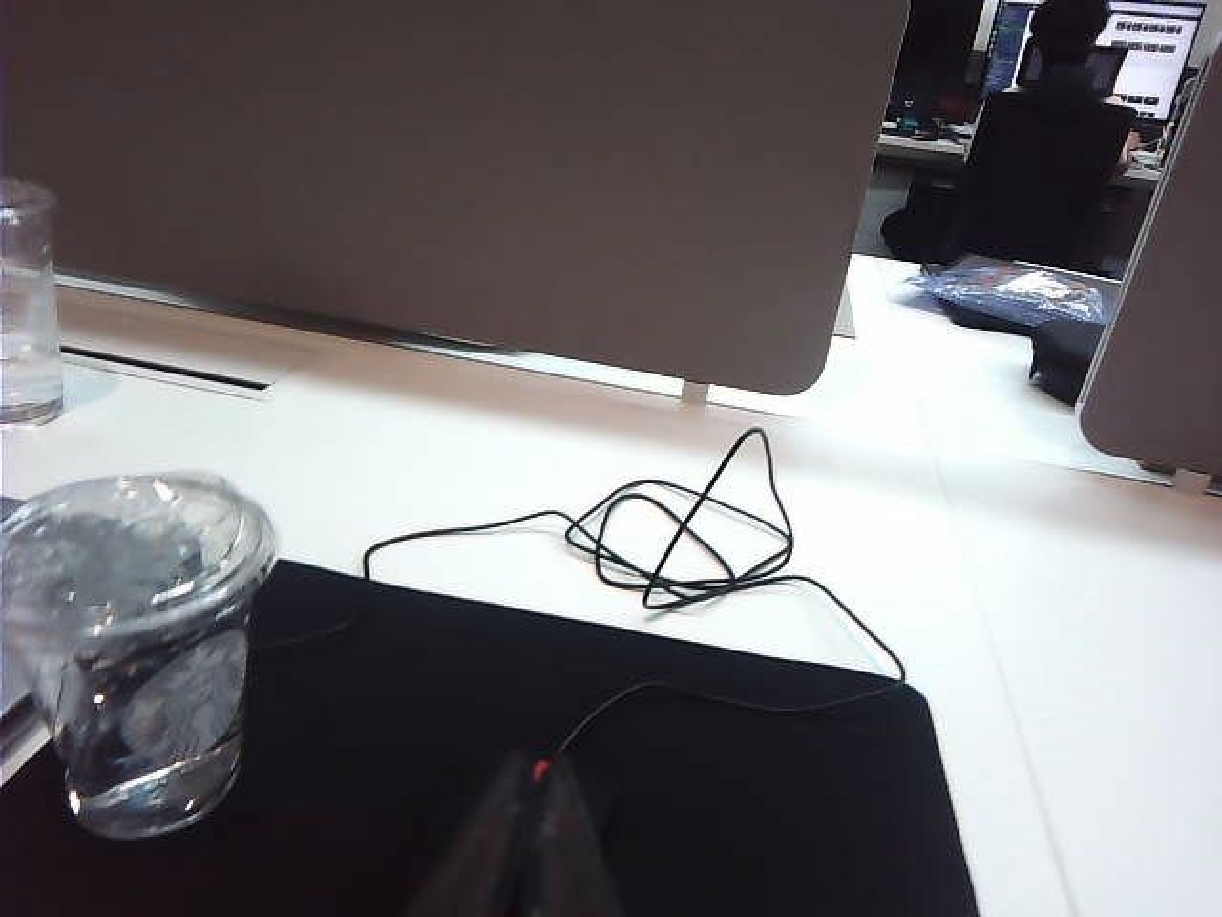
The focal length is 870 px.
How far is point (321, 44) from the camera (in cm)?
67.7
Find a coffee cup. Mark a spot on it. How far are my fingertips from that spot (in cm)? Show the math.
Where the fingertips would meet: at (540, 794), depth ~ 9.6 cm
Coffee cup: at (134, 650), depth ~ 26.2 cm
Forward = object depth - fingertip depth = 26.2 - 9.6 = 16.6 cm
Right of the fingertips ~ -13.8 cm
Down from the fingertips ~ 2.1 cm
Total distance = sqrt(forward**2 + right**2 + down**2) = sqrt(16.6**2 + (-13.8)**2 + 2.1**2) = 21.7 cm
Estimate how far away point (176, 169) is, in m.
0.75
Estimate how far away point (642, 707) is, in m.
0.40
